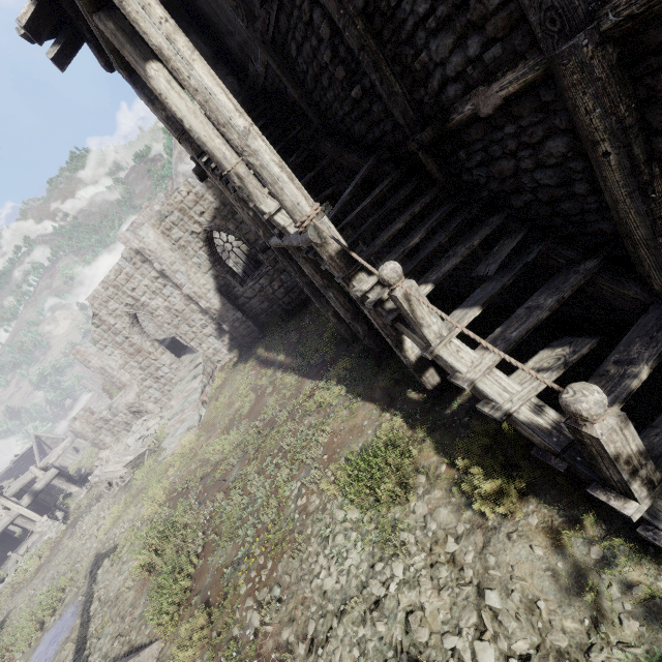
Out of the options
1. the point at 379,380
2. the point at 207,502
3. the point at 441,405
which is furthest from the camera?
the point at 207,502

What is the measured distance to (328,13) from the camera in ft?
15.2

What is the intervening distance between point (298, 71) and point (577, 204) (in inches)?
215

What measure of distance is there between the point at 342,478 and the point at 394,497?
1.19m

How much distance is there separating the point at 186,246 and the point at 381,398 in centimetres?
1286

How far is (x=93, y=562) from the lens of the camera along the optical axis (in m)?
12.0

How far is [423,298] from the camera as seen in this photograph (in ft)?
13.0

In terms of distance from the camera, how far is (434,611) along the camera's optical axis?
380 cm

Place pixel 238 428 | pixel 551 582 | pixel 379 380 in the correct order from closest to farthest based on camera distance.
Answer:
pixel 551 582
pixel 379 380
pixel 238 428

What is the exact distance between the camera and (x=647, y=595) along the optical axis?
282cm

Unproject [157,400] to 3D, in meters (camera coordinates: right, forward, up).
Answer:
(-10.79, 20.61, -4.35)

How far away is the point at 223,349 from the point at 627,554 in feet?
58.4

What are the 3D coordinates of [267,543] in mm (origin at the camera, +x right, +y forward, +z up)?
(-1239, 6445, -4139)

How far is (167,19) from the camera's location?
12.9 ft

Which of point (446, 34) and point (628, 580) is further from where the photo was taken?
point (446, 34)

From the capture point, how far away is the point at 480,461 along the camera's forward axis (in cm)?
447

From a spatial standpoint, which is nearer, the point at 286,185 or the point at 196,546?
the point at 286,185

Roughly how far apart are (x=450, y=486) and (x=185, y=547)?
7287mm

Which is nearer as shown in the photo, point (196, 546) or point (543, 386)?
point (543, 386)

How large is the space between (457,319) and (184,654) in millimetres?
7146

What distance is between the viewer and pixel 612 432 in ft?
8.23

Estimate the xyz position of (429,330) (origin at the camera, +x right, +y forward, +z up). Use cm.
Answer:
(122, 409, 1)

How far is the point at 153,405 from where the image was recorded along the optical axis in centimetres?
2069
